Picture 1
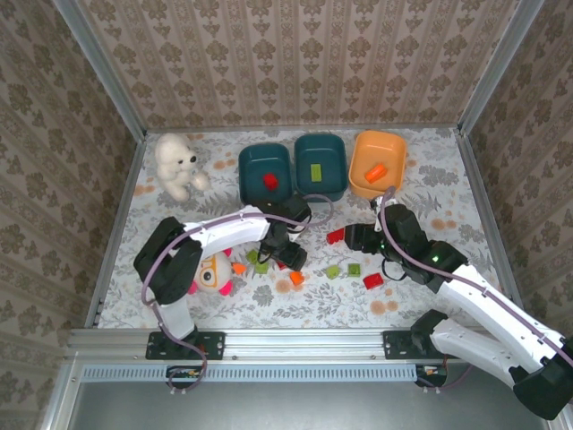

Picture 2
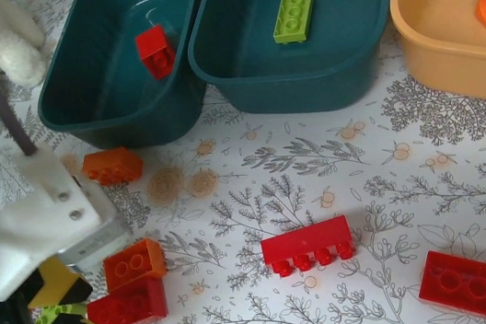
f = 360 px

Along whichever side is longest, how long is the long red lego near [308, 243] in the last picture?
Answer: 6.2 centimeters
